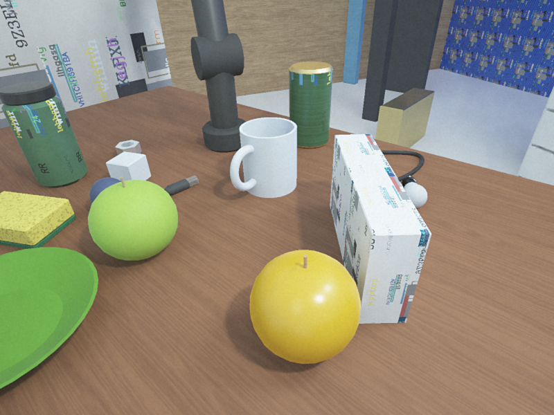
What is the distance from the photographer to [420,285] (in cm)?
30.4

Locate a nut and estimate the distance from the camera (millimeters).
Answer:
(128, 147), 535 millimeters

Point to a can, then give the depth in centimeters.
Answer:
[311, 102], 50.5 centimeters

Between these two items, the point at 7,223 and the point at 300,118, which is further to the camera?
the point at 300,118

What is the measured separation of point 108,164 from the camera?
450 millimetres

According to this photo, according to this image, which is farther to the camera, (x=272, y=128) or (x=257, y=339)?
(x=272, y=128)

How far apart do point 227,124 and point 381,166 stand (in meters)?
0.308

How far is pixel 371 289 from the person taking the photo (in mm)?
249

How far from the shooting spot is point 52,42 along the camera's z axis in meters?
0.689

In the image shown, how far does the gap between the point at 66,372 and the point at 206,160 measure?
343 millimetres

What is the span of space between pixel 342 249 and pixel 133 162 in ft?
0.974

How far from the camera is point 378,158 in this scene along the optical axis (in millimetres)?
311

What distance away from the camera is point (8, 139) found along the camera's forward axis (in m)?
0.625

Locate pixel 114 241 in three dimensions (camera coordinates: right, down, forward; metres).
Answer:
(-0.143, 0.030, 0.299)

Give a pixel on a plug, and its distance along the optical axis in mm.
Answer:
[181, 185], 444 mm

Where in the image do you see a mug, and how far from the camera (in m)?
[266,158], 0.401 m

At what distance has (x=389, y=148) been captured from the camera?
54.4cm

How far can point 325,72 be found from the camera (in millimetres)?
486

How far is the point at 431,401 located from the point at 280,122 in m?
0.338

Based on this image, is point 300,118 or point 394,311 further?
point 300,118

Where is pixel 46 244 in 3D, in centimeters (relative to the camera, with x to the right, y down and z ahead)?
(-24.9, 4.0, 36.7)
